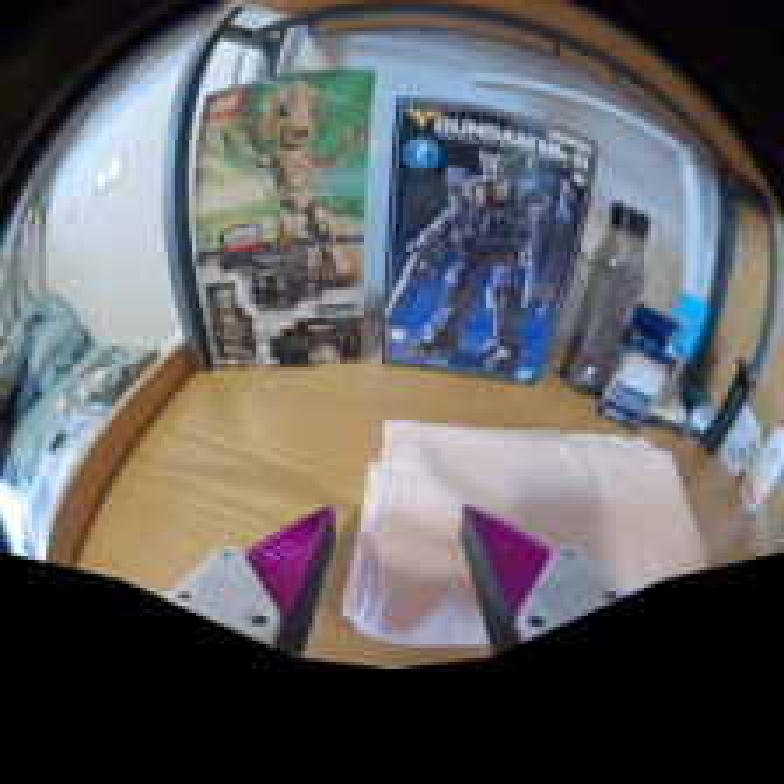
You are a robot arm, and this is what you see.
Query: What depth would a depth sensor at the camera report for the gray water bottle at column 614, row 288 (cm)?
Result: 27.2cm
